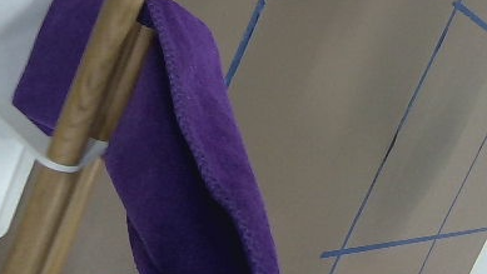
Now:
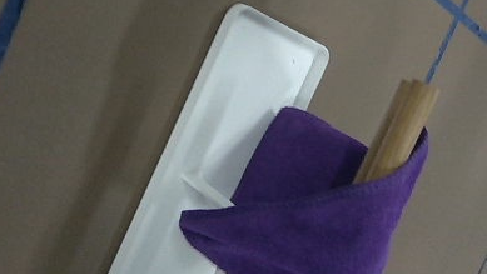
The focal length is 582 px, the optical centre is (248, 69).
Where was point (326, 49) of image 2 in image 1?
out of view
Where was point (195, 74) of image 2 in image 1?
out of view
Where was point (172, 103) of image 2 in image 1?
out of view
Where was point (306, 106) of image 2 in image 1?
out of view
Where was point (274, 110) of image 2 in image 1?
out of view
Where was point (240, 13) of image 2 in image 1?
out of view
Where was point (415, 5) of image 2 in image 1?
out of view
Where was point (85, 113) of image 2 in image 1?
out of view
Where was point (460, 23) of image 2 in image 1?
out of view
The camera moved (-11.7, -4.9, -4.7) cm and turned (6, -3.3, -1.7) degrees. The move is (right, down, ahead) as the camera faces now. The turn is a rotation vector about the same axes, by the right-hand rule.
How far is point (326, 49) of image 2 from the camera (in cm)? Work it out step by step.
In image 1: out of view, so can't triangulate
Depth by eye ≈ 44.0 cm
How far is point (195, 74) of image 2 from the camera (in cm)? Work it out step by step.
In image 1: out of view, so can't triangulate
Depth by eye ≈ 37.4 cm
